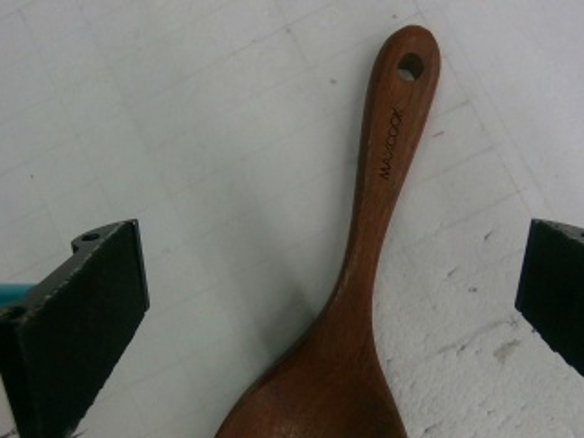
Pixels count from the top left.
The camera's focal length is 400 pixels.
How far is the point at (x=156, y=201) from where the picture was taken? ~15.1cm
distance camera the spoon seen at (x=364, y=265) ~13.9cm
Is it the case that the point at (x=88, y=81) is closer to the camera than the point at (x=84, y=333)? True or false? false
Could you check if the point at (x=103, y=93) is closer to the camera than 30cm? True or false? true
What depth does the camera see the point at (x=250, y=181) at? ~15.0cm
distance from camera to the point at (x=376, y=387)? ~13.8cm
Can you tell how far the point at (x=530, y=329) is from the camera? ~14.4cm
